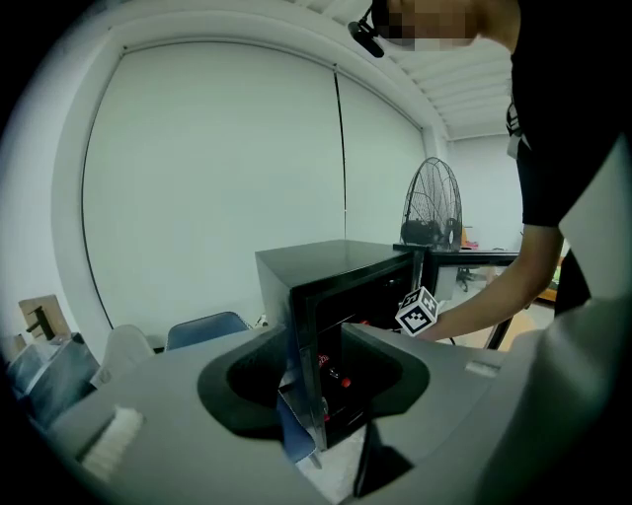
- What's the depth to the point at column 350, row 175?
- approx. 108.8 cm
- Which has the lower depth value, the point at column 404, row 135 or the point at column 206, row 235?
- the point at column 206, row 235
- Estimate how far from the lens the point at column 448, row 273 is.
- approx. 33.1 cm
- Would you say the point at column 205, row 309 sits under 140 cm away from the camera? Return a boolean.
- true
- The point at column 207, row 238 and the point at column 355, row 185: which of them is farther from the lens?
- the point at column 355, row 185
